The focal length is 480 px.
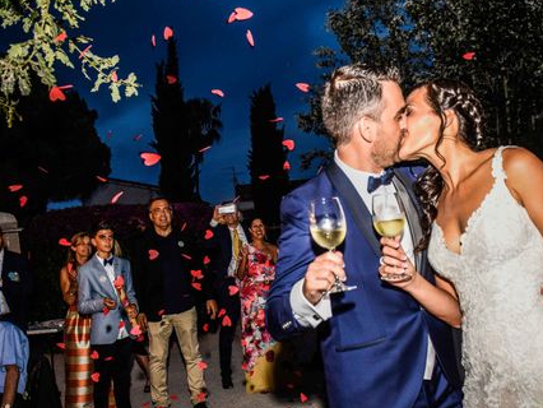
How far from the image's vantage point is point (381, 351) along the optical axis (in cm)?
229

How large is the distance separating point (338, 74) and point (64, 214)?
13327 mm

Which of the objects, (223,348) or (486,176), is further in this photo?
(223,348)

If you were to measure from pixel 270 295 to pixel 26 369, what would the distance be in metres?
3.58

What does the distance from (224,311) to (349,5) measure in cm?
1631

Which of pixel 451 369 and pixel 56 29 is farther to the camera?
pixel 56 29

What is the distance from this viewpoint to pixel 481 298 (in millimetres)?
2157

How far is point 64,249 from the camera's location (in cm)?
1335

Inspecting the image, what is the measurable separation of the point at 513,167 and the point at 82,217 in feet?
44.8

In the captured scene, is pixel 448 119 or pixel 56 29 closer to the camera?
pixel 448 119

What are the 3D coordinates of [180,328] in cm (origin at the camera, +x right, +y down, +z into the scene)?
(-120, 165, 644)

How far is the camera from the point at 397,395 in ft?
7.37

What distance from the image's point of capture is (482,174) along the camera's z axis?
223cm

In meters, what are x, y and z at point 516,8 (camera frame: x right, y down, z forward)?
(8.07, -6.43, 15.33)

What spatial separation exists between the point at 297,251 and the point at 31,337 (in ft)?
35.0

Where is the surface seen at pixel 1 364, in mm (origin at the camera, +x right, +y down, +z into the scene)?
(-2484, 1481, 4604)

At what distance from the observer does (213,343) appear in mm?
11002

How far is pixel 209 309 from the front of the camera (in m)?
7.57

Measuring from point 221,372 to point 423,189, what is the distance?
20.7 ft

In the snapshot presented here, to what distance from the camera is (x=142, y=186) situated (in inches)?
1807

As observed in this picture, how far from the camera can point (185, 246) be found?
21.9ft

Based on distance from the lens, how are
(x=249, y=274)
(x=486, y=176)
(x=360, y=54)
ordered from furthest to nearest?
(x=360, y=54)
(x=249, y=274)
(x=486, y=176)

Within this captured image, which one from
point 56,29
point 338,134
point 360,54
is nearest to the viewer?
point 338,134
